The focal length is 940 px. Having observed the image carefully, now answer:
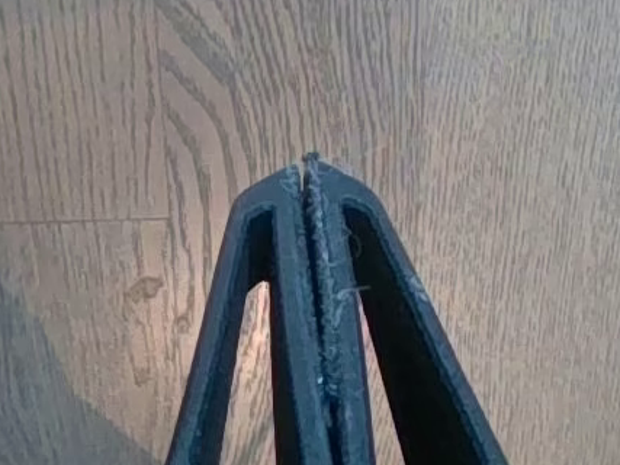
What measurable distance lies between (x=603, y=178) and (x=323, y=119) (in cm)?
14.0

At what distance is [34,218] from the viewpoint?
46.7 cm

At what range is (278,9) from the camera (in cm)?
43.2

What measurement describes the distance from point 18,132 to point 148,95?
6.8 cm

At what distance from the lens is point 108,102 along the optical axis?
0.446 metres

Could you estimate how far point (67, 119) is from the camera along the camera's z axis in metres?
0.448

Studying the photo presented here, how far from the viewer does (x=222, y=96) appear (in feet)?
1.466

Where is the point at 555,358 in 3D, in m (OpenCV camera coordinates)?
(0.129, 0.067, 0.509)

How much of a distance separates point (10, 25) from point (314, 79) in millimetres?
145

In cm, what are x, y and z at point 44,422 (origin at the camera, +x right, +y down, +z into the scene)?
(-15.1, 10.8, 51.6)

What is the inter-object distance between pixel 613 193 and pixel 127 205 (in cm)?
24.1

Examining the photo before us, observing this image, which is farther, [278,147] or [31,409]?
[31,409]

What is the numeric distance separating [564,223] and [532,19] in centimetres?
10.4

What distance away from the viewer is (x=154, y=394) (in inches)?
20.18

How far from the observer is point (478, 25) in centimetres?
43.8

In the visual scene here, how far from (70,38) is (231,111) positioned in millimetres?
84

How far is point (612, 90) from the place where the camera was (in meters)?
0.453

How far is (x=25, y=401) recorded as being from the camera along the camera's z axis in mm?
510

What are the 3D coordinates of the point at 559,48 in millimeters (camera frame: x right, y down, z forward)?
(114, -85, 444)

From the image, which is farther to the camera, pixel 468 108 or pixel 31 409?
pixel 31 409
